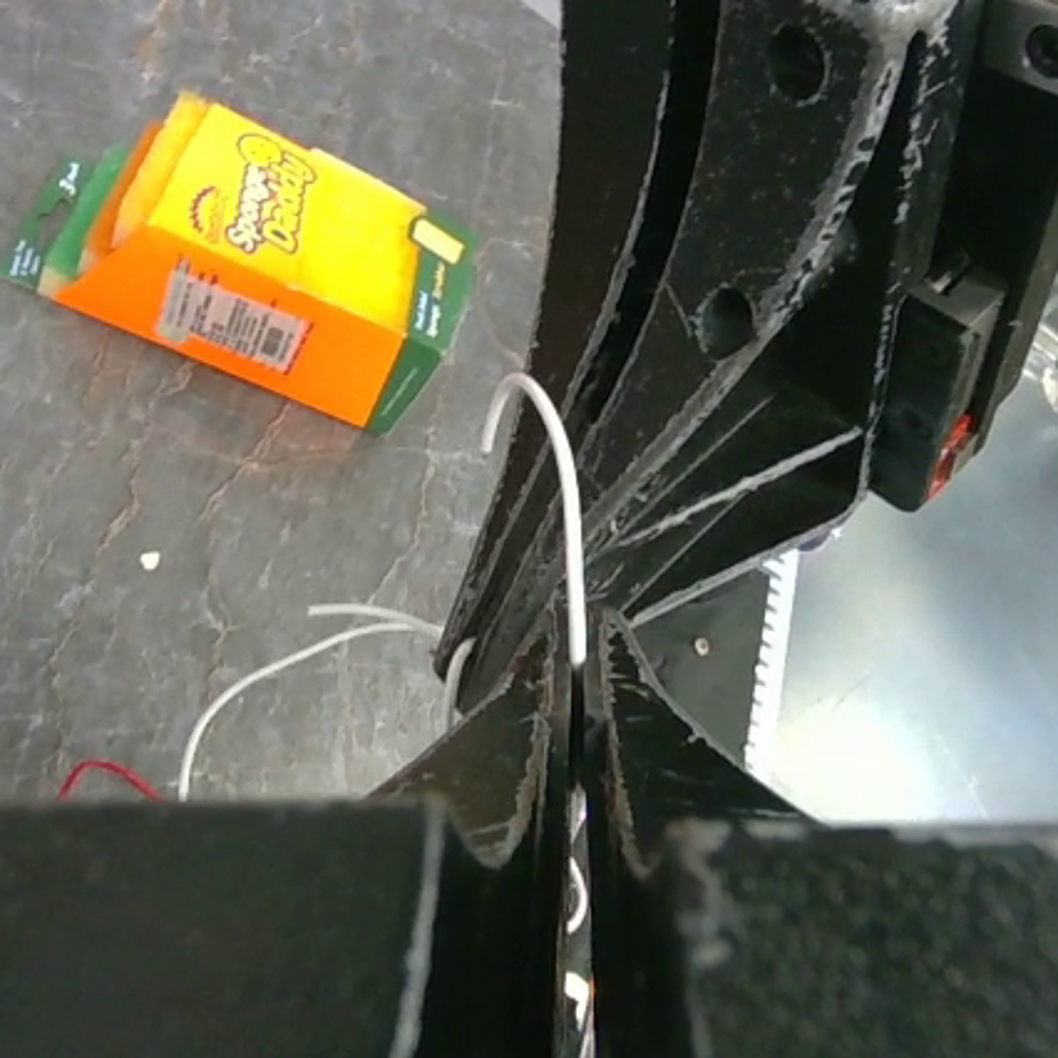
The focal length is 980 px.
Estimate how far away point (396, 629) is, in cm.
38.6
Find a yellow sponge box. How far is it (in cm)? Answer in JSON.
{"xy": [224, 242], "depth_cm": 34.2}
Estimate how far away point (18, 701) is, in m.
0.307
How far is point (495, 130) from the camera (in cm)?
55.7
